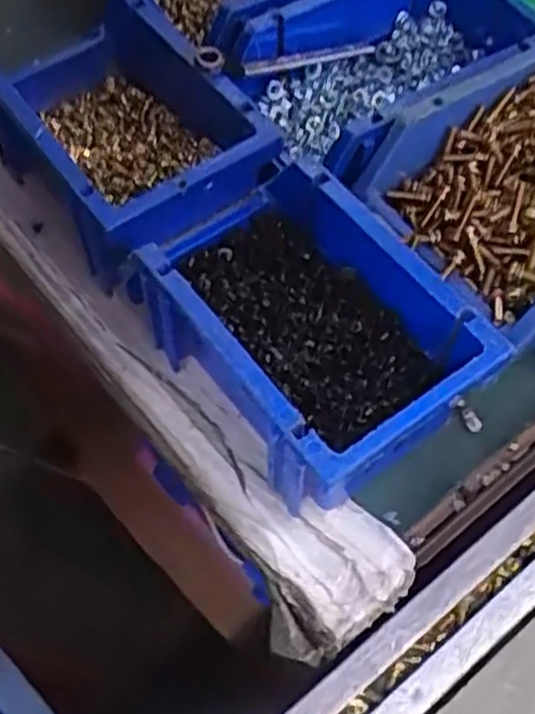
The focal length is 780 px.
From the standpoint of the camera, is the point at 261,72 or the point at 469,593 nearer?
the point at 469,593

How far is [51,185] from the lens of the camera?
454 mm

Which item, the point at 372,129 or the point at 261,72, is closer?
the point at 372,129

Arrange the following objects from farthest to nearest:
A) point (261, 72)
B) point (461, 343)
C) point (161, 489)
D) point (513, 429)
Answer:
point (161, 489) → point (261, 72) → point (513, 429) → point (461, 343)

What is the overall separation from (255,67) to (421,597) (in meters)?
0.29

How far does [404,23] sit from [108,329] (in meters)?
0.26

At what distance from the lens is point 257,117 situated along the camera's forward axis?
38.1 centimetres

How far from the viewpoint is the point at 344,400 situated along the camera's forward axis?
339 millimetres

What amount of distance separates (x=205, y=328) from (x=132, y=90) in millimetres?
210

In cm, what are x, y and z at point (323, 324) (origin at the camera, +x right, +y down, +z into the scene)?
(2.6, -1.5, 36.5)

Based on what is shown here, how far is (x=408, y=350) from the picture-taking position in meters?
0.36

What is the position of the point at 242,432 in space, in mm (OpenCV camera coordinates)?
(-12, 37, 376)

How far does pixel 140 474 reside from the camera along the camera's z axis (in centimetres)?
71.4

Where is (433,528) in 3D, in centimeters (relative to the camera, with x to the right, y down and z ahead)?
(7.8, 8.0, 35.7)

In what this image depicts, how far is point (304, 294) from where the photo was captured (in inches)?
14.69

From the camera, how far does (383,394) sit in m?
0.34

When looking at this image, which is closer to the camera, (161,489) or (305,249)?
(305,249)

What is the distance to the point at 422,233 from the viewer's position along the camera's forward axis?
0.38 metres

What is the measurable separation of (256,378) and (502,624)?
6.64 inches

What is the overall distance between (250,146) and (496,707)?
283 millimetres

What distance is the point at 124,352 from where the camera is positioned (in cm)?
39.7

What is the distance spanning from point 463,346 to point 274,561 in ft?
0.41

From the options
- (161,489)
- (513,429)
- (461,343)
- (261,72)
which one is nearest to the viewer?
(461,343)
